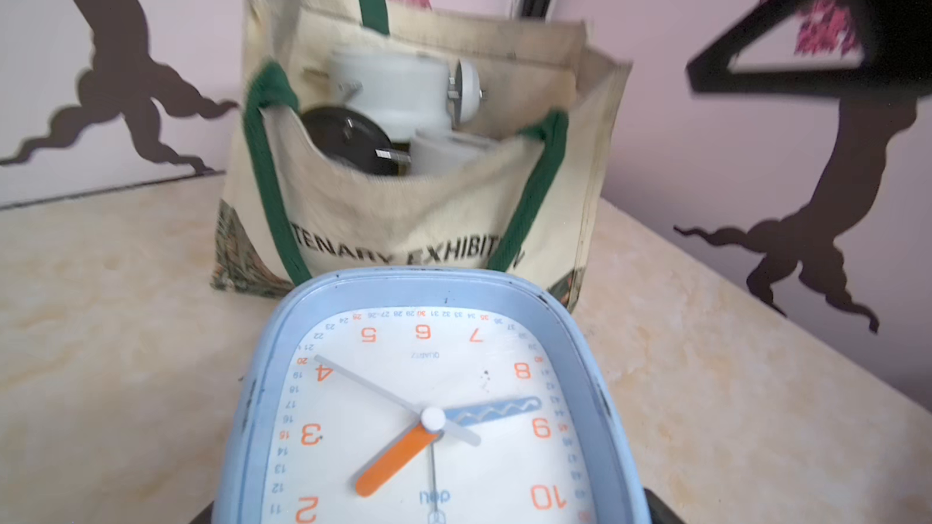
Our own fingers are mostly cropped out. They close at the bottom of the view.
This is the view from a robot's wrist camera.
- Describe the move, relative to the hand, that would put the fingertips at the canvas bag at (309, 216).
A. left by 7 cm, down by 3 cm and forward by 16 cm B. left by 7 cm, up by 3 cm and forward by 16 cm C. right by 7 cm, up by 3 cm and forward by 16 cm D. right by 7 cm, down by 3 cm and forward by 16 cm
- B.
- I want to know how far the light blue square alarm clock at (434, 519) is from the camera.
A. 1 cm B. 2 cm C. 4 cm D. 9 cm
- D.
